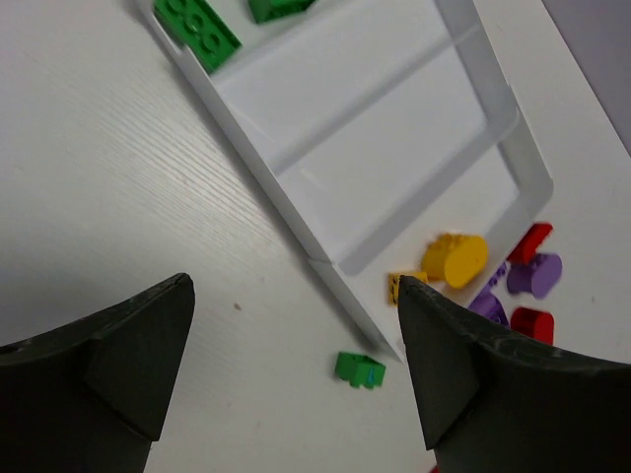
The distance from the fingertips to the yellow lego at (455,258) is 0.267 m.
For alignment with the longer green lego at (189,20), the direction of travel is left.
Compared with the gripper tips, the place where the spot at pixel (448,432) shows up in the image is lower.
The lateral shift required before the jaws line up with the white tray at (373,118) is 0.063 m to the right.
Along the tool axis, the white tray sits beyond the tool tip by 0.230 m.
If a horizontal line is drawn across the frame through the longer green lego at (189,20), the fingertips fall below it.
